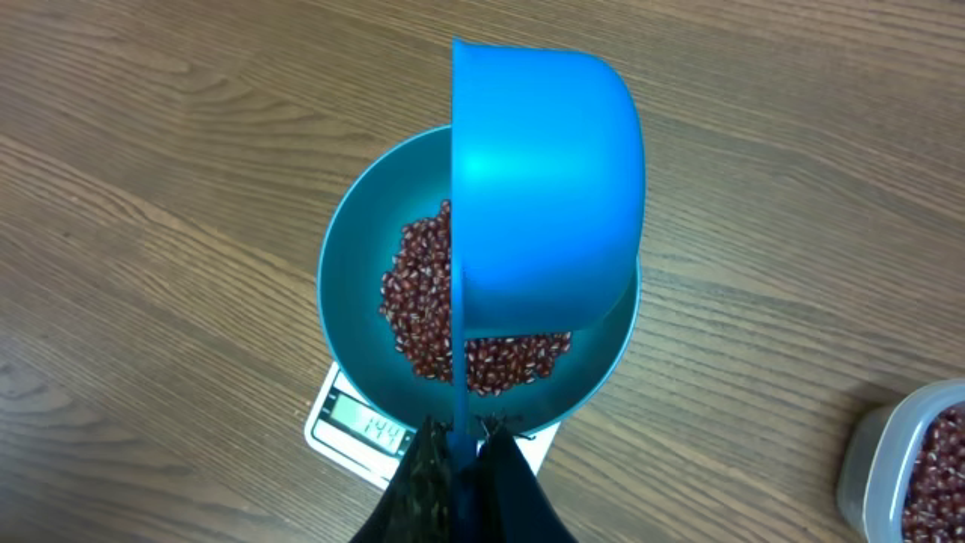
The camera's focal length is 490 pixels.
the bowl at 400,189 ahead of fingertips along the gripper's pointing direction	0.220 meters
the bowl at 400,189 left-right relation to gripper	left
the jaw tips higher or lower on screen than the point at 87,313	lower
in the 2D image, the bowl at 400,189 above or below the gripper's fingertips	above
